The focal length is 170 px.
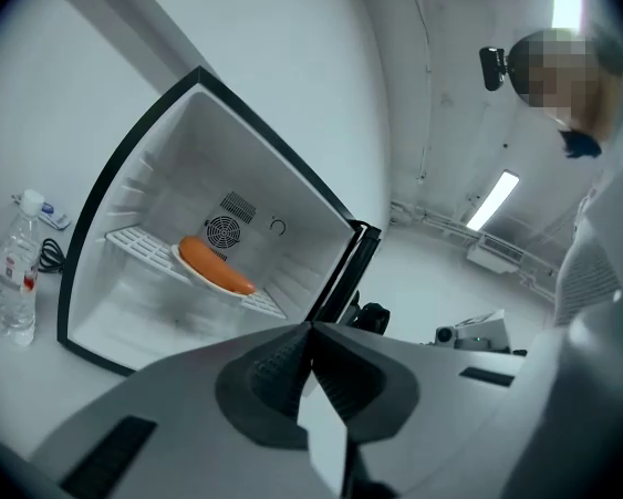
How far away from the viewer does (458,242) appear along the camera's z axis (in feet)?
9.11

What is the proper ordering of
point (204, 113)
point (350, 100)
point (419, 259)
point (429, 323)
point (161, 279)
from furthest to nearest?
point (419, 259) → point (429, 323) → point (350, 100) → point (161, 279) → point (204, 113)

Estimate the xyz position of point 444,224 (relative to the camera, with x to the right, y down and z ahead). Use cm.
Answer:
(258.6, -46.7, 274.5)

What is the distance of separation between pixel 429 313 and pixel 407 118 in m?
3.04

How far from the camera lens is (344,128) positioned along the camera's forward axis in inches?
42.23

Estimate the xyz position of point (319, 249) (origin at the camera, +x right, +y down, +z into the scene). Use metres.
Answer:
(0.018, 0.000, 0.388)

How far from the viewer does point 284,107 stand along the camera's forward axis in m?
0.67

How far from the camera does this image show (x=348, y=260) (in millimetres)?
338

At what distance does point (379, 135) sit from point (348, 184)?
0.81 metres

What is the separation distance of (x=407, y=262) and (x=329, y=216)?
3359mm

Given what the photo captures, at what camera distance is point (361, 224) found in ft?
1.14

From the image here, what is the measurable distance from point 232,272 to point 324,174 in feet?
3.40

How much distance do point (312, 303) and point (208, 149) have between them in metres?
0.38

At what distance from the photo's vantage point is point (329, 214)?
0.32 meters

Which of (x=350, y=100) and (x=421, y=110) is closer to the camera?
(x=350, y=100)

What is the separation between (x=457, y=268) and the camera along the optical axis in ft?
8.65

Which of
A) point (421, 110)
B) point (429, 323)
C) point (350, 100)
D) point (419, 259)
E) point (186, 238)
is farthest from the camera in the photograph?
point (419, 259)

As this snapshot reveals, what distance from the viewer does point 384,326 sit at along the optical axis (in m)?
1.53

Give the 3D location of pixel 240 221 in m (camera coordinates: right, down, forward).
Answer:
(-0.184, -0.071, 0.410)

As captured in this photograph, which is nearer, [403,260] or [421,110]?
[421,110]

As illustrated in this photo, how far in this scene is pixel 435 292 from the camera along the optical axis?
2.66 metres

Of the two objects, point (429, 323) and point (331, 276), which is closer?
point (331, 276)

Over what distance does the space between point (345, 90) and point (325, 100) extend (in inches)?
10.74
